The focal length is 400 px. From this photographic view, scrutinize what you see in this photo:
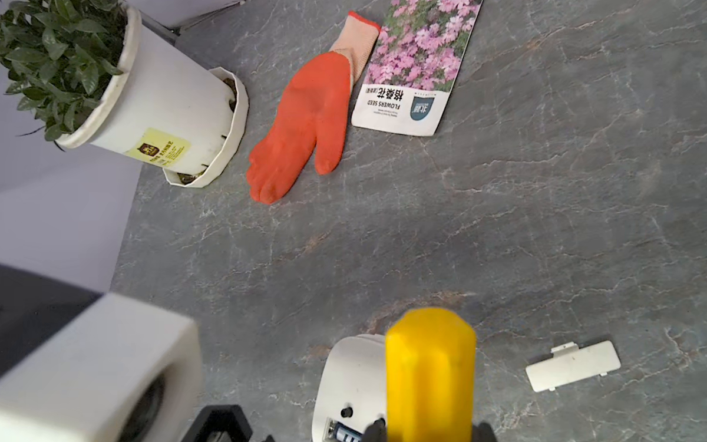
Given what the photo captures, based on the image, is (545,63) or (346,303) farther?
(346,303)

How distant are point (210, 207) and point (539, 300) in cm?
43.0

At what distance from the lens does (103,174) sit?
28.21 inches

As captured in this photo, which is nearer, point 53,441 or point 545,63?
point 53,441

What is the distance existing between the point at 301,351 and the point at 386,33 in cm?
31.5

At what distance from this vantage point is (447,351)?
7.6cm

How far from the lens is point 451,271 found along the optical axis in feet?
1.018

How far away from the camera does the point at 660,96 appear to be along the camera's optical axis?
0.244 meters

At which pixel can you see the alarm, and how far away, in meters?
(350, 395), 0.295 meters

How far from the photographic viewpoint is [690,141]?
226 millimetres

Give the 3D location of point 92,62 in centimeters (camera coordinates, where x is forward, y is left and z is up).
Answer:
(43.7, 24.8, 14.4)

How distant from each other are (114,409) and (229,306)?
41.2cm

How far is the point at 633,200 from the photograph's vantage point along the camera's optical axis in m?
0.239

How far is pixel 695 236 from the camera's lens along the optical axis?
0.695 feet

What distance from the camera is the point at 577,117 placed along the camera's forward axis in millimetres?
277

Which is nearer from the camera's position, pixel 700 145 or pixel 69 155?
pixel 700 145

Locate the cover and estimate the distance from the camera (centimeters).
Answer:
(572, 367), 23.4 centimeters

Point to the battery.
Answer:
(347, 439)

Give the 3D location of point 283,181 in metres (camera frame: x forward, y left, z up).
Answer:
(0.450, 0.072, 0.040)

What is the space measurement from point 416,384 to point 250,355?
1.260ft
